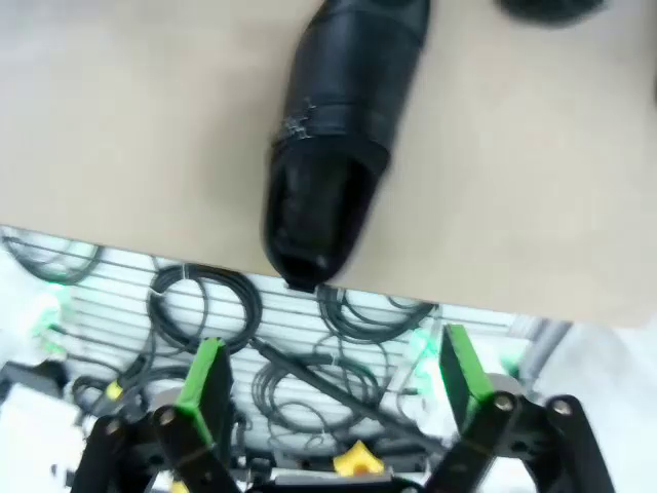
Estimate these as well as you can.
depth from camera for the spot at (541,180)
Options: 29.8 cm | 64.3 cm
29.8 cm
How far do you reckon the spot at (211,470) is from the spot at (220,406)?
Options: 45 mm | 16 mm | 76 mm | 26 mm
45 mm
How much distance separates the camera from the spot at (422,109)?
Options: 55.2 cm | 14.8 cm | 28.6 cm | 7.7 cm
28.6 cm
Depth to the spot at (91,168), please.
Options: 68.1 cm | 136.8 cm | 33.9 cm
33.9 cm
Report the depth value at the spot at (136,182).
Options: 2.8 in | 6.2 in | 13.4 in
13.4 in
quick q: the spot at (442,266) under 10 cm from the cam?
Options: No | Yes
No
